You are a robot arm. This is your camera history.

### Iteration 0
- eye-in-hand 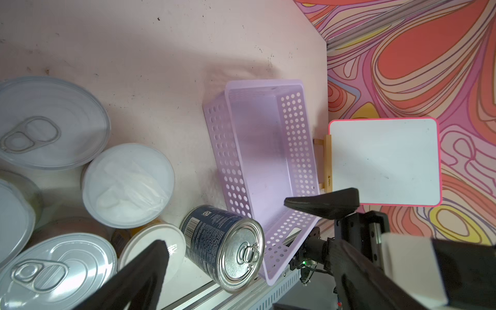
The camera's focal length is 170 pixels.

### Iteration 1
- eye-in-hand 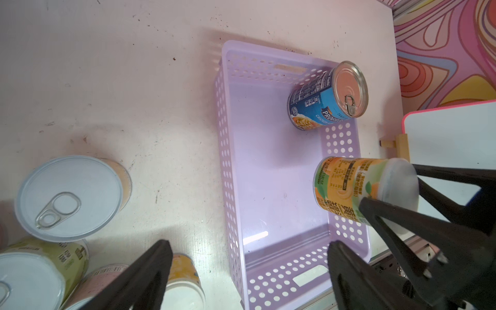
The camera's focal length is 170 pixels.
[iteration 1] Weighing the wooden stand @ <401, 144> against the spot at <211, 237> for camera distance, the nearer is the spot at <211, 237>.

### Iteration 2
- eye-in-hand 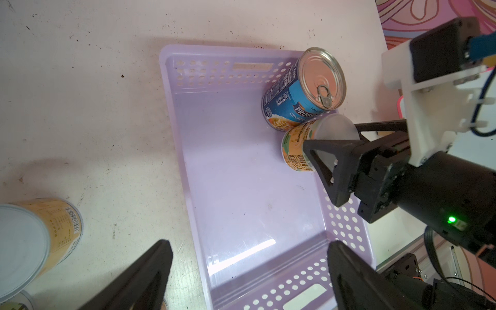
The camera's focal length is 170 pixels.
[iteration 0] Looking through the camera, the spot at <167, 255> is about 102 mm away.
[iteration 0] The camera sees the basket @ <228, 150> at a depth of 287 mm.

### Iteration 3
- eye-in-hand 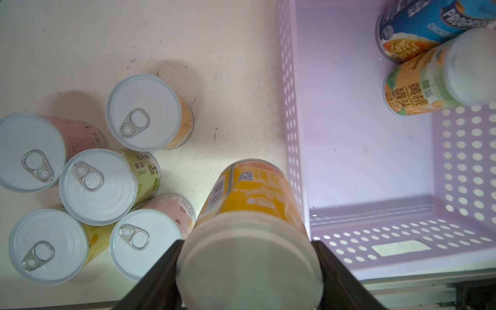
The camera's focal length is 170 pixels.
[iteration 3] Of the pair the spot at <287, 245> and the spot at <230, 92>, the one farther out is the spot at <230, 92>.

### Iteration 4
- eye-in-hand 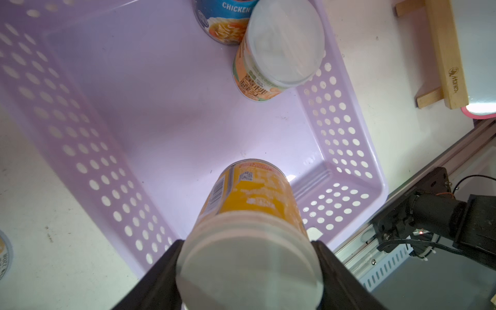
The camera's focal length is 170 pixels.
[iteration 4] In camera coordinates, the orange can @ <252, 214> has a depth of 65 mm.
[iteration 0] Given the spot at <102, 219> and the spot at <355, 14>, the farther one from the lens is the spot at <355, 14>.
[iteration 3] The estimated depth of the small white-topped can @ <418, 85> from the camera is 215 mm.
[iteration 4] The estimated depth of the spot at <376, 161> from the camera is 205 mm.
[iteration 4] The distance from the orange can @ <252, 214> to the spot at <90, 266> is 244 mm.
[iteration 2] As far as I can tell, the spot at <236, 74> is 266 mm from the camera.
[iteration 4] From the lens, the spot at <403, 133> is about 319 mm away.
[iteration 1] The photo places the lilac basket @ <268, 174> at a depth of 325 mm.
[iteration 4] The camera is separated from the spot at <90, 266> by 196 mm.
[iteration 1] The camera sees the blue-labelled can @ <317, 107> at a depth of 293 mm.
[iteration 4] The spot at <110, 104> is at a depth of 190 mm.
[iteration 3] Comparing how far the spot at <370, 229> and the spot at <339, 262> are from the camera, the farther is the spot at <370, 229>.
